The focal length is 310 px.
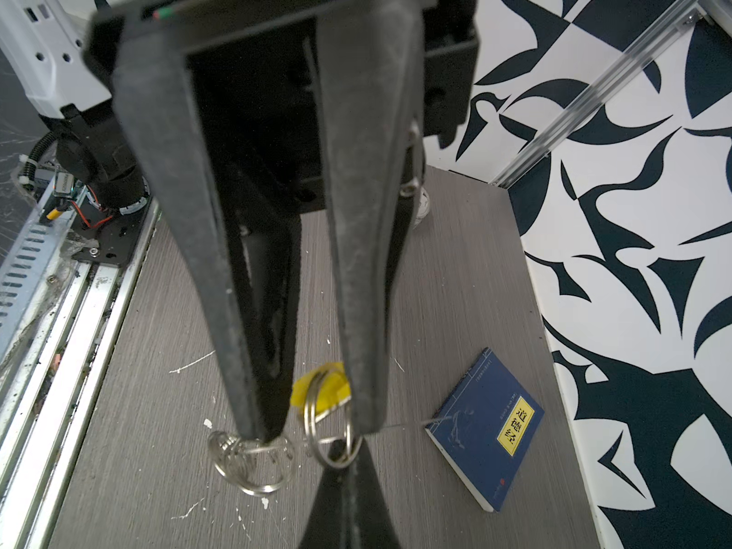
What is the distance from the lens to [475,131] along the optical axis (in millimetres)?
726

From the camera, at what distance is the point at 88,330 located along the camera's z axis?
1.102ft

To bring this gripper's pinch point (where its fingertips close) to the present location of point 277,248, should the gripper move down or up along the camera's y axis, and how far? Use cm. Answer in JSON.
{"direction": "up", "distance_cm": 6.0}

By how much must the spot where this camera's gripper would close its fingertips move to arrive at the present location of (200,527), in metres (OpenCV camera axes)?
(-0.167, 0.196, 0.214)

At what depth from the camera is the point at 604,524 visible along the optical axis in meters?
0.52

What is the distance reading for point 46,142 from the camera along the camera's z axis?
39.1 cm

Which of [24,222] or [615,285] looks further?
[615,285]

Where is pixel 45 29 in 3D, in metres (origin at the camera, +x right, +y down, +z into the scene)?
(-0.263, -0.189, 0.239)

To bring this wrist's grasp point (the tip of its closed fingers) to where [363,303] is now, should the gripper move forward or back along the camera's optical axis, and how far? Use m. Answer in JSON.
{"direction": "back", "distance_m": 0.032}

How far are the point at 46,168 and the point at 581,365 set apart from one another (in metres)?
0.90

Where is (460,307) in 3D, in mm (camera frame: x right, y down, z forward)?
(171, 57, 574)

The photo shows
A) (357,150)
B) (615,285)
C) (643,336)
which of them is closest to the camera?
(357,150)

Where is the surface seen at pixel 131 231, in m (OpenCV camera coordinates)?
(-0.311, -0.053, 0.391)

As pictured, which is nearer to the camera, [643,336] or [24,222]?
[24,222]

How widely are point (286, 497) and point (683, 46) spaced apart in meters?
0.87

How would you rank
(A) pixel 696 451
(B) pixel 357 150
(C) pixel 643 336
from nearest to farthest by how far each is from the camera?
(B) pixel 357 150 < (A) pixel 696 451 < (C) pixel 643 336

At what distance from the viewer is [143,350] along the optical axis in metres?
0.35

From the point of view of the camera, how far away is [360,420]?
0.06 m

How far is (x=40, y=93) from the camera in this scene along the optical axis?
0.26 metres

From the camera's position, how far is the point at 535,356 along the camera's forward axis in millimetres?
598

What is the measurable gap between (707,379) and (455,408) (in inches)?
13.38

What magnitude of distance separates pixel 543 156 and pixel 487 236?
9.56 inches

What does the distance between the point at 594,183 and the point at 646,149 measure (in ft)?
0.28

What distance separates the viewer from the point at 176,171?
0.06m

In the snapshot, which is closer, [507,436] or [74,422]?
[74,422]

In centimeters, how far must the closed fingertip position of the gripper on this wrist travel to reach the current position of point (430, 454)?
40.4

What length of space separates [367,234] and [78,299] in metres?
0.45
